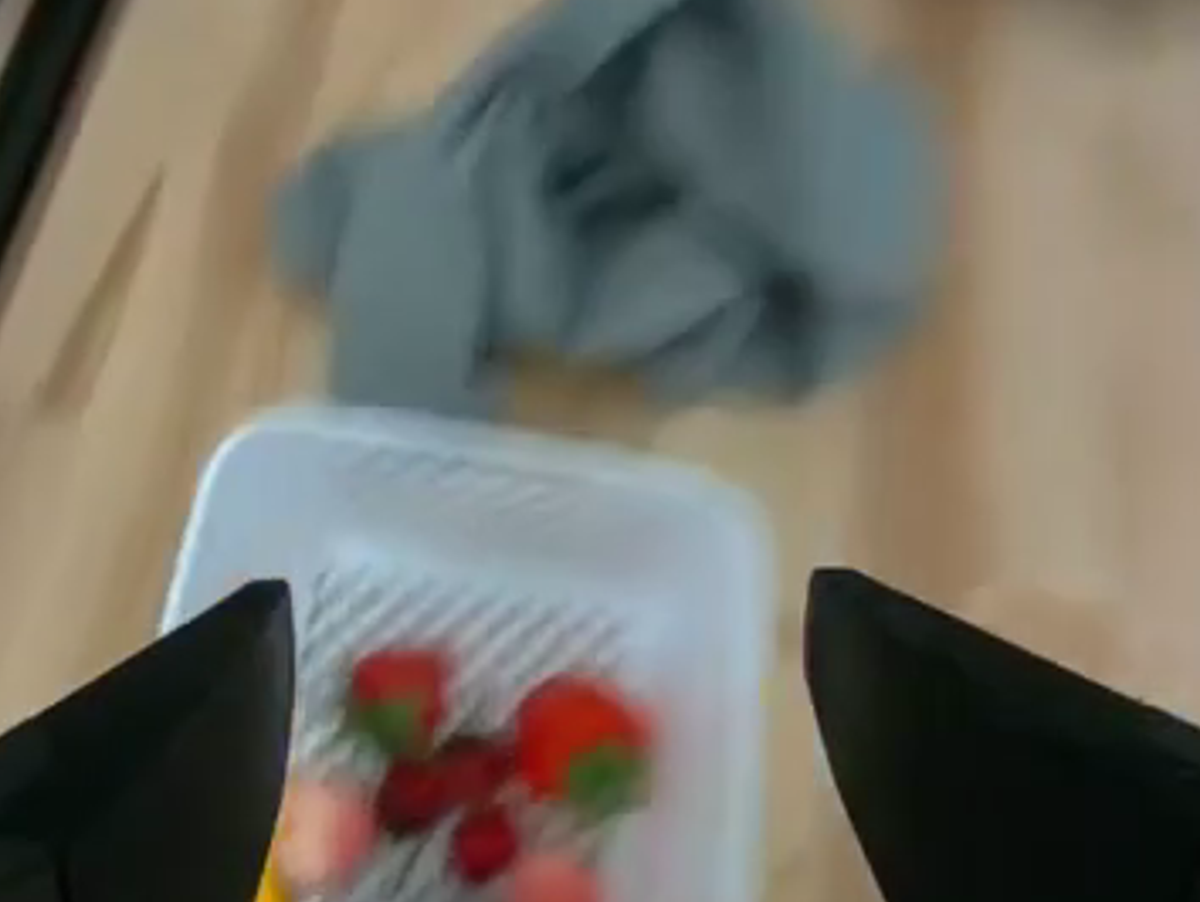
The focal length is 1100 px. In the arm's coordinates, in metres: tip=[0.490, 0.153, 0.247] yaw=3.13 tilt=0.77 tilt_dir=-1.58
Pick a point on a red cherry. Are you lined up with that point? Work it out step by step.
Red cherry: at (483, 846)
Going straight down, the gripper lands at: (486, 820)
Gap right in the picture ≈ -0.002 m
Gap up in the picture ≈ -0.007 m
Picture right, in the arm's axes = (cos(yaw), sin(yaw)) = (cos(3.13), sin(3.13)) = (-1.000, 0.012)
Picture up, in the arm's axes = (-sin(yaw), cos(yaw)) = (-0.012, -1.000)
Move = gap right × picture right + gap up × picture up = -0.002 × (-1.000, 0.012) + (-0.007) × (-0.012, -1.000) = (0.002, 0.007) m
Target = tip + move = (0.490, 0.153) + (0.002, 0.007) = (0.492, 0.160) m
Length of the move = √(0.002² + 0.007²) = 0.007 m
Lined up (within 0.02 m)? 0.007 < 0.02, so yes
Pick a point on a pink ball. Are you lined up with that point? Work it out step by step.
Pink ball: at (550, 900)
Going straight down, the gripper lands at: (486, 820)
Gap right in the picture ≈ 0.017 m
Gap up in the picture ≈ -0.022 m
Picture right, in the arm's axes = (cos(yaw), sin(yaw)) = (cos(3.13), sin(3.13)) = (-1.000, 0.012)
Picture up, in the arm's axes = (-sin(yaw), cos(yaw)) = (-0.012, -1.000)
Move = gap right × picture right + gap up × picture up = 0.017 × (-1.000, 0.012) + (-0.022) × (-0.012, -1.000) = (-0.017, 0.022) m
Target = tip + move = (0.490, 0.153) + (-0.017, 0.022) = (0.473, 0.175) m
Length of the move = √((-0.017)² + 0.022²) = 0.028 m
Lined up (within 0.02 m)? 0.028 ≥ 0.02, so no
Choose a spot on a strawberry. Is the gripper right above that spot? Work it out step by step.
Strawberry: at (401, 676)
Going straight down, the gripper lands at: (486, 820)
Gap right in the picture ≈ -0.025 m
Gap up in the picture ≈ 0.042 m
Picture right, in the arm's axes = (cos(yaw), sin(yaw)) = (cos(3.13), sin(3.13)) = (-1.000, 0.012)
Picture up, in the arm's axes = (-sin(yaw), cos(yaw)) = (-0.012, -1.000)
Move = gap right × picture right + gap up × picture up = -0.025 × (-1.000, 0.012) + 0.042 × (-0.012, -1.000) = (0.024, -0.042) m
Target = tip + move = (0.490, 0.153) + (0.024, -0.042) = (0.514, 0.111) m
Length of the move = √(0.024² + (-0.042)²) = 0.048 m
Lined up (within 0.02 m)? 0.048 ≥ 0.02, so no
